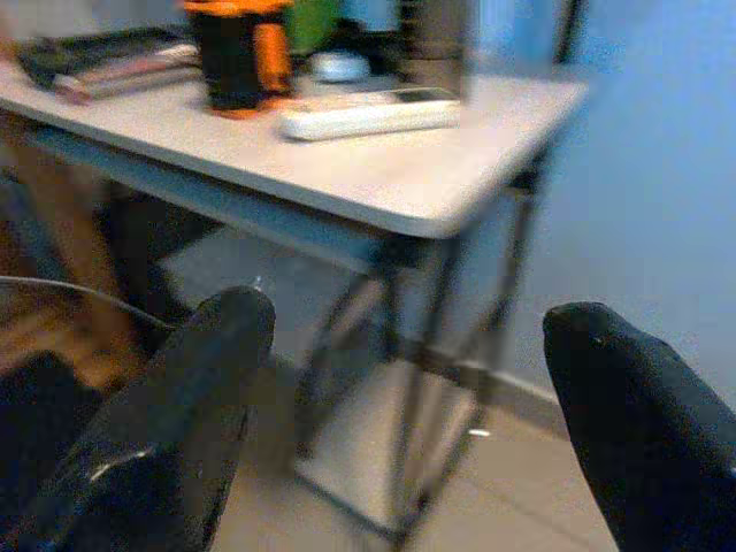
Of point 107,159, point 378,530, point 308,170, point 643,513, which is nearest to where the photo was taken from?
point 643,513

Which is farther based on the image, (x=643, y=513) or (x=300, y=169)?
(x=300, y=169)

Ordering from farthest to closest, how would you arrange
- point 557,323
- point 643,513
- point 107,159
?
point 107,159 > point 557,323 > point 643,513

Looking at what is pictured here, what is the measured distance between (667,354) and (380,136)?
31.4cm

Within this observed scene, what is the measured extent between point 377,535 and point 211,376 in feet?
2.92

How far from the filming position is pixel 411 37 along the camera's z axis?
15.82 inches

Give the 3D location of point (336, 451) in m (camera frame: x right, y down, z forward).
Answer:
(-0.069, 0.335, 0.887)

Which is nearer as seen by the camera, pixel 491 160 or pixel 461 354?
pixel 491 160

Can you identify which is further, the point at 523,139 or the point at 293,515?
the point at 293,515

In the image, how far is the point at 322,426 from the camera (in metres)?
0.93

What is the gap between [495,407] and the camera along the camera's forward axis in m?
1.05

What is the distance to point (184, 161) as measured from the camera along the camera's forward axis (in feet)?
1.17

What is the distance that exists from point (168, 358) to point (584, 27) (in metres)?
0.67

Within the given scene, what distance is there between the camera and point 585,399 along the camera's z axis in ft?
0.27

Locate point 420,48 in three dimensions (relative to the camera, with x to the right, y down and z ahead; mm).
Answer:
(41, -195, 403)

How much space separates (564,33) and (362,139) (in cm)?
37.8

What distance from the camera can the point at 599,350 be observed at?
0.262 ft

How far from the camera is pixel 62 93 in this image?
46.8 cm

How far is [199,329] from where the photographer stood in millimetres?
76

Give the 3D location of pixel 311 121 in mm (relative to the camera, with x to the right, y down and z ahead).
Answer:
(-46, -114, 348)

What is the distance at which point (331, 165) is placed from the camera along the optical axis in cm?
32.3

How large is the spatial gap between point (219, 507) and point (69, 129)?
46.7cm
